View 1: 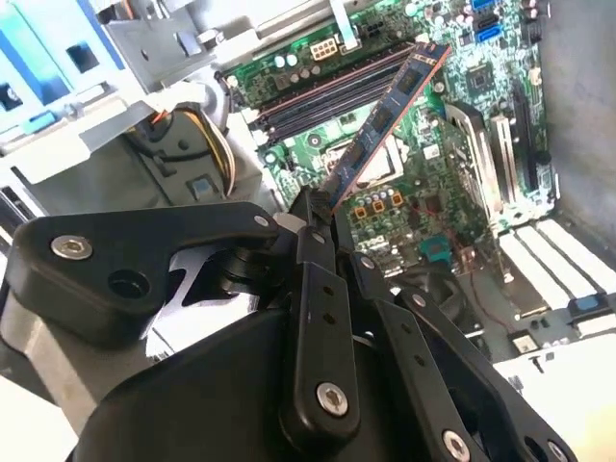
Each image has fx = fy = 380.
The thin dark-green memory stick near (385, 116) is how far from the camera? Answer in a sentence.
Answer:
It's about 146 millimeters away.
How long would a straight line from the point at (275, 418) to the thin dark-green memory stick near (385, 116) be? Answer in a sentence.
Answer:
That's roughly 118 millimeters.
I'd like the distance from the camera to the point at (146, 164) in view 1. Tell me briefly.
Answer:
Close to 361 millimeters.
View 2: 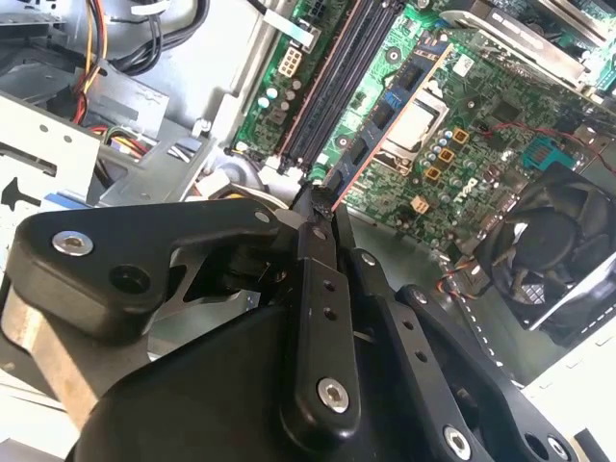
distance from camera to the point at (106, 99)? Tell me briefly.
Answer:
Approximately 259 millimeters.
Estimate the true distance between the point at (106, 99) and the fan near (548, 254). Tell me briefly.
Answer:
Roughly 316 millimeters.
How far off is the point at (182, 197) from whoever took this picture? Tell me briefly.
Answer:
229 millimeters or so.
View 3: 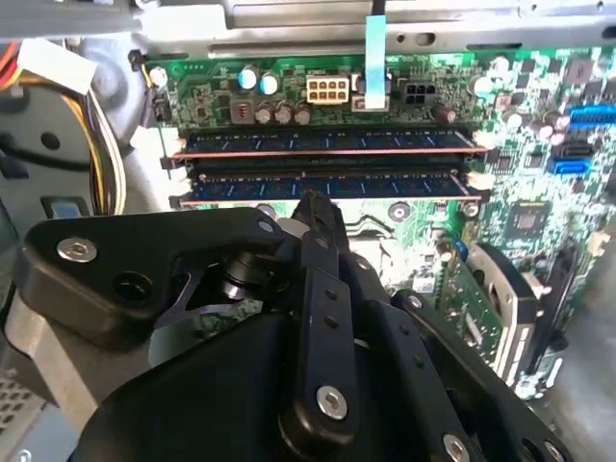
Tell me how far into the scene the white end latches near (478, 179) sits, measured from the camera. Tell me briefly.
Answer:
Estimated at 182 millimeters.
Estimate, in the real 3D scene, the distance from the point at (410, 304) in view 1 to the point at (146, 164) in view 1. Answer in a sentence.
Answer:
My estimate is 322 millimeters.
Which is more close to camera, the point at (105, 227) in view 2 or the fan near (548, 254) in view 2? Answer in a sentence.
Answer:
It's the point at (105, 227) in view 2.
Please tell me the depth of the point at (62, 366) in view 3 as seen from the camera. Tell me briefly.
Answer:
62 millimeters, roughly.
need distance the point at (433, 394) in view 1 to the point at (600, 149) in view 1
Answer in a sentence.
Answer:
That's roughly 302 millimeters.
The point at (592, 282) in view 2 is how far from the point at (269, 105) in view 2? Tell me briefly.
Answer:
Just about 248 millimeters.
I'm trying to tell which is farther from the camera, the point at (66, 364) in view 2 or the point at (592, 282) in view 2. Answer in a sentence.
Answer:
The point at (592, 282) in view 2 is farther.
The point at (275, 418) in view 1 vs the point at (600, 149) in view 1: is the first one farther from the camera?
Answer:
no
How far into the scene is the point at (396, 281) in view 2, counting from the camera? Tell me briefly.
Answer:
299 millimeters, roughly.
